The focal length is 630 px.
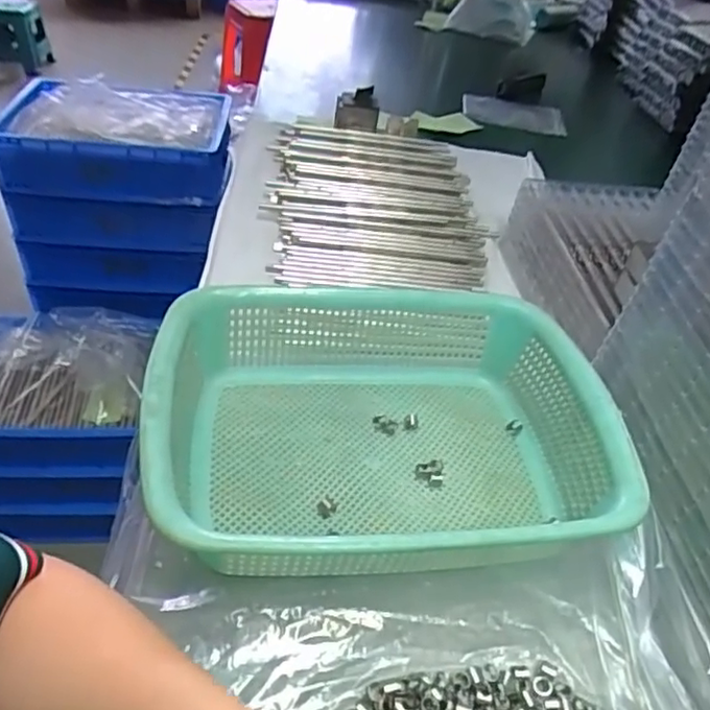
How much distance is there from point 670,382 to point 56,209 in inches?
44.79

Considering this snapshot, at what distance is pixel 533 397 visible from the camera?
497 mm

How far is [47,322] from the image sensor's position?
1123mm

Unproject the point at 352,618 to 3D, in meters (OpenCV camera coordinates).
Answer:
(-0.002, 0.153, 0.367)

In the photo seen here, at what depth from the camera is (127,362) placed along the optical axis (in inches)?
40.89

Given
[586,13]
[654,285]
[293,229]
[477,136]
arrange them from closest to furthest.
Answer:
[654,285] → [293,229] → [477,136] → [586,13]

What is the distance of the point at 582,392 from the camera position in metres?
0.44

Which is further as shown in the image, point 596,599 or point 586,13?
point 586,13

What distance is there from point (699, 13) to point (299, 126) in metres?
0.86

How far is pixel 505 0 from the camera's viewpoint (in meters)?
1.40

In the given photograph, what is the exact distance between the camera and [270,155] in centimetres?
86.1

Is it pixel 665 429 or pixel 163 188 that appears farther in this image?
pixel 163 188

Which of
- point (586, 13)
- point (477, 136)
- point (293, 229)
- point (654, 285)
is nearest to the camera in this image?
point (654, 285)

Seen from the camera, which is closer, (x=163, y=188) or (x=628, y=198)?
(x=628, y=198)

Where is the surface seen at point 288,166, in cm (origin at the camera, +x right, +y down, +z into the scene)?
(-8.1, -23.0, 77.5)

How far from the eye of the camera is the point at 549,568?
40.6 centimetres

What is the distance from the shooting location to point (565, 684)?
1.172ft

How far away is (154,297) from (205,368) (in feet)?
3.00

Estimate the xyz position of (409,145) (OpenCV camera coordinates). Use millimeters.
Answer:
(73, -279, 845)

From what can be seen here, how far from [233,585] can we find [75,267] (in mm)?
1079

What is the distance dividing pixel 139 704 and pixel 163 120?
1.15 metres

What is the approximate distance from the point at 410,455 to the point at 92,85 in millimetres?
1072

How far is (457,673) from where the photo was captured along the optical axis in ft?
1.16
